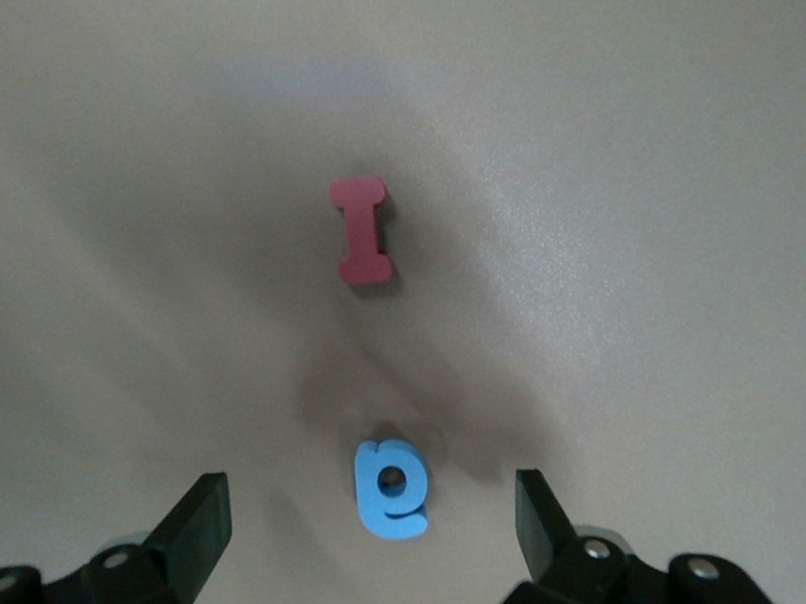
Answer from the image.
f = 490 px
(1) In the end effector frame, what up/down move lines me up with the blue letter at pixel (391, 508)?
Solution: down: 0.7cm
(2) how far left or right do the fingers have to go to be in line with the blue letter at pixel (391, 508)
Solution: right: 0.6cm
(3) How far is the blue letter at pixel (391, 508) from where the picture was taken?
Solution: 16.0cm
